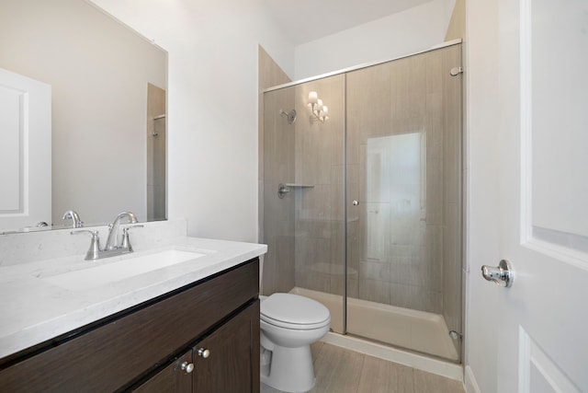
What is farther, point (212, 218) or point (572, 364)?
point (212, 218)

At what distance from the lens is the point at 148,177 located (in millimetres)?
1117

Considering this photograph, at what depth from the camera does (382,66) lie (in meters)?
1.82

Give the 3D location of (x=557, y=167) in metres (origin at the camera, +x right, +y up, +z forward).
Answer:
(0.41, 0.05, 0.37)

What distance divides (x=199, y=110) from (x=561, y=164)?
4.76 feet

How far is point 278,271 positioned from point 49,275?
160cm

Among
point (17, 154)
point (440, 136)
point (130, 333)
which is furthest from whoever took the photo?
point (440, 136)

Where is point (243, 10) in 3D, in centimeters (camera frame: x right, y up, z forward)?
(-37, 137, 173)

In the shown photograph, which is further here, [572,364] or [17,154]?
[17,154]

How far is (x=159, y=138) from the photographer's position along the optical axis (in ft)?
3.78

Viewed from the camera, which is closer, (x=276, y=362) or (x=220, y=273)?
(x=220, y=273)

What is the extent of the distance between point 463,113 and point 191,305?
1.71m

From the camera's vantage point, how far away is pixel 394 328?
1.78 meters

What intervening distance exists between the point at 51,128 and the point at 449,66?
212 centimetres

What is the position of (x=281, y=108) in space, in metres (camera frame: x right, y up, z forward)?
(-0.11, 0.79, 2.10)

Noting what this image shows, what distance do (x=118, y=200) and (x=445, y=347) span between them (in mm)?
2051

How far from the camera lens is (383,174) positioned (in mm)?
1977

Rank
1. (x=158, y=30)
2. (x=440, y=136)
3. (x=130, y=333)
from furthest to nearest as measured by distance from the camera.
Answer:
(x=440, y=136) > (x=158, y=30) > (x=130, y=333)

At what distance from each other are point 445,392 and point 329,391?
0.63 m

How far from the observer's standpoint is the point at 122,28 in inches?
39.9

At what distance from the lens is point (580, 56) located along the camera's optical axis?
1.04 feet

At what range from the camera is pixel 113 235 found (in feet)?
2.99

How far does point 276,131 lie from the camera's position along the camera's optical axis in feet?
6.86
